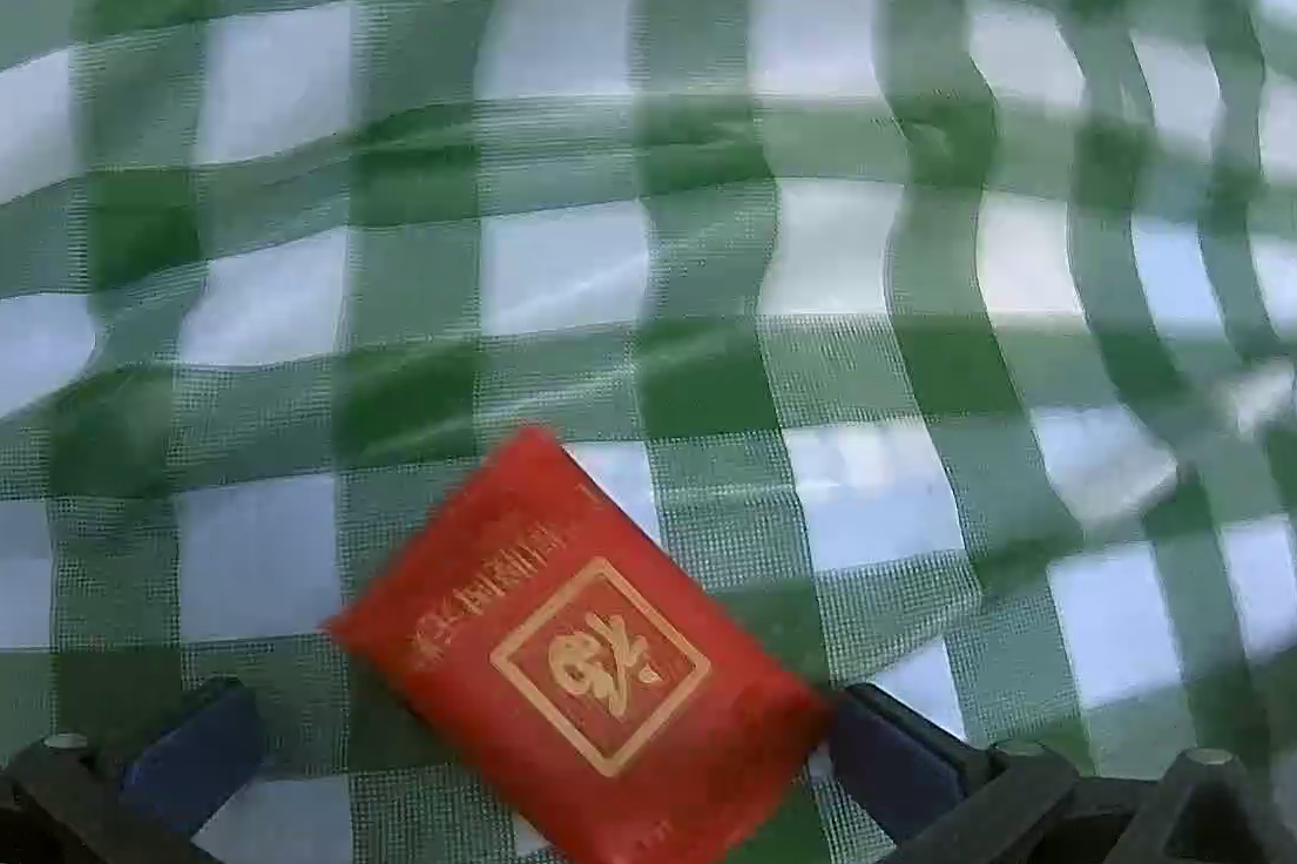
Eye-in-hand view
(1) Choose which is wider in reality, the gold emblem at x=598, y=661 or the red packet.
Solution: The red packet.
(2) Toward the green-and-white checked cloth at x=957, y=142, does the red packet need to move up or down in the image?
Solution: Up.
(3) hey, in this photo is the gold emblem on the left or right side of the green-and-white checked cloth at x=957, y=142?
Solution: Left.
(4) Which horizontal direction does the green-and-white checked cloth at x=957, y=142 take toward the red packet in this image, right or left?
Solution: Left.
